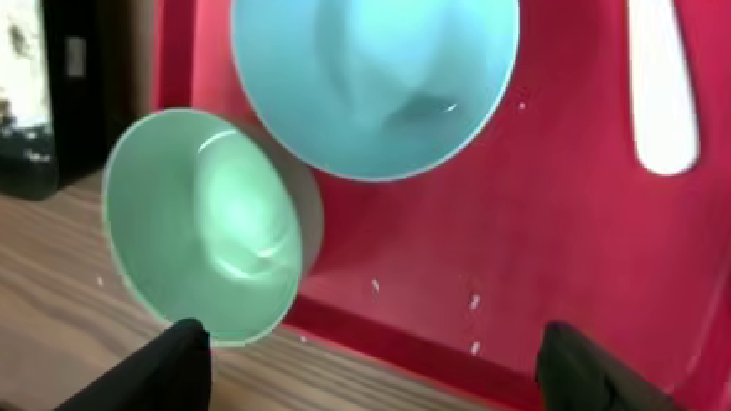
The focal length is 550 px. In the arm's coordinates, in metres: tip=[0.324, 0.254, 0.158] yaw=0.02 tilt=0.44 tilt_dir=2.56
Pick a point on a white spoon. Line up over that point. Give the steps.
White spoon: at (661, 64)
Where the gripper would land: (506, 161)
Gap right in the picture ≈ 0.058 m
Gap up in the picture ≈ 0.045 m
Picture right, in the arm's axes = (cos(yaw), sin(yaw)) = (cos(0.02), sin(0.02)) = (1.000, 0.020)
Picture up, in the arm's axes = (-sin(yaw), cos(yaw)) = (-0.020, 1.000)
Move = gap right × picture right + gap up × picture up = 0.058 × (1.000, 0.020) + 0.045 × (-0.020, 1.000) = (0.057, 0.046) m
New position = tip + move = (0.324, 0.254) + (0.057, 0.046) = (0.381, 0.300) m
Distance to move = √(0.057² + 0.046²) = 0.073 m
Lined up before the move (within 0.02 m)? 0.073 ≥ 0.02, so no
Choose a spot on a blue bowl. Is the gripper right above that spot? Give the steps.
Blue bowl: at (376, 15)
Where the gripper would land: (506, 161)
Gap right in the picture ≈ -0.062 m
Gap up in the picture ≈ 0.064 m
Picture right, in the arm's axes = (cos(yaw), sin(yaw)) = (cos(0.02), sin(0.02)) = (1.000, 0.020)
Picture up, in the arm's axes = (-sin(yaw), cos(yaw)) = (-0.020, 1.000)
Move = gap right × picture right + gap up × picture up = -0.062 × (1.000, 0.020) + 0.064 × (-0.020, 1.000) = (-0.063, 0.063) m
New position = tip + move = (0.324, 0.254) + (-0.063, 0.063) = (0.261, 0.317) m
Distance to move = √((-0.063)² + 0.063²) = 0.089 m
Lined up (within 0.02 m)? 0.089 ≥ 0.02, so no
